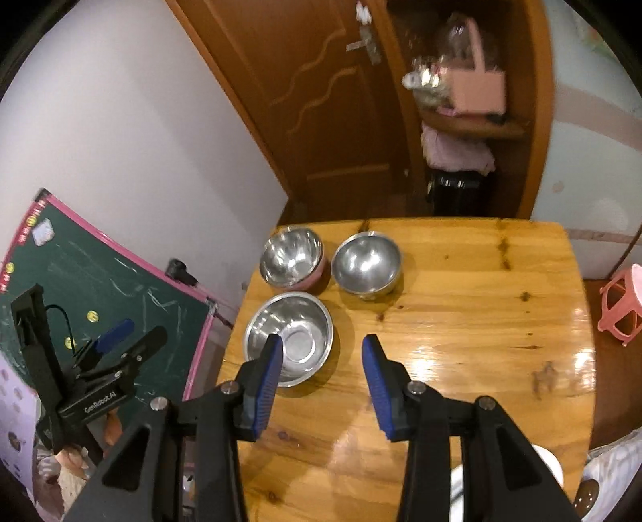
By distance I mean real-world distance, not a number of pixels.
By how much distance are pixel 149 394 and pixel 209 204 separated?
34.05 inches

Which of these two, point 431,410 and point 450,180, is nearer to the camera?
point 431,410

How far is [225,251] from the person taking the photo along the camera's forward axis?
1161 mm

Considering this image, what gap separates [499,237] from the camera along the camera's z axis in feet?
1.17

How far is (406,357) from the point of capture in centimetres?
32.3

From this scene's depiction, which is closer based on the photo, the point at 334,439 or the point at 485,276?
the point at 334,439

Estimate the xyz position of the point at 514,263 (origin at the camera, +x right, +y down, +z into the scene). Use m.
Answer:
(0.327, -0.023, 0.323)

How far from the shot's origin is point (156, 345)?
16.6 cm

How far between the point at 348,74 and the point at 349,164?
0.57m

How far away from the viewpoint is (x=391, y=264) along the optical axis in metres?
0.36

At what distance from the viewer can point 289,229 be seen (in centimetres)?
44.8

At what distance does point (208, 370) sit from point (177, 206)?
0.76 m

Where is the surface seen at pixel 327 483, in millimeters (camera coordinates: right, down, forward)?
(7, 293, 256)

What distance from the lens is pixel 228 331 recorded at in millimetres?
1148

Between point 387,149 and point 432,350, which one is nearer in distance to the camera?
point 432,350

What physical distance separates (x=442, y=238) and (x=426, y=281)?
0.309ft

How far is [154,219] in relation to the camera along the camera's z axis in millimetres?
780
